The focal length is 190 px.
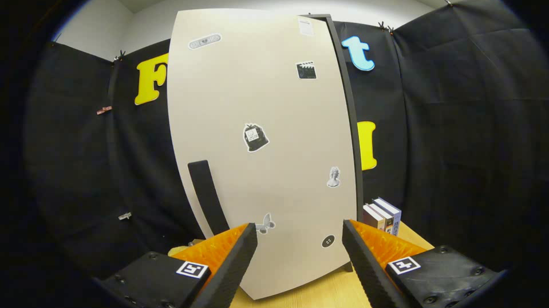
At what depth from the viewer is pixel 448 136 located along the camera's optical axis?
0.666 meters

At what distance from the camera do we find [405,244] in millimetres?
85

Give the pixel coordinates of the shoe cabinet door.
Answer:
[261,149]

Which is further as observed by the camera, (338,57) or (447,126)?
(447,126)

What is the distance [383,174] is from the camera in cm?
93.8

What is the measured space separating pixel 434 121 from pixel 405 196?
0.614 m

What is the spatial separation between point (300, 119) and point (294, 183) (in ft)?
0.448

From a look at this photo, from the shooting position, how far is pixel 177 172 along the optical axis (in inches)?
31.99

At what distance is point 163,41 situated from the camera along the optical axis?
720mm

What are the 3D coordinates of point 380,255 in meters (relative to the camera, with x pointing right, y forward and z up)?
(0.060, 0.083, -0.071)

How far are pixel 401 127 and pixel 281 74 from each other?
0.937 meters

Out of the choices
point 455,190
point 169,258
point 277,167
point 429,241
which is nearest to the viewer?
point 169,258

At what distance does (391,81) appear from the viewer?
0.865 metres

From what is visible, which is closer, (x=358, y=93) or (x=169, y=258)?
(x=169, y=258)

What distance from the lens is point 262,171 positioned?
1.040 feet

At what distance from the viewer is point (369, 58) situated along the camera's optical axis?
83.9 centimetres

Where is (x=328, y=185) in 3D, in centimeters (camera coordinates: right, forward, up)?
(11.2, 37.6, -7.7)

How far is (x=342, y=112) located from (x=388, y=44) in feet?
3.268
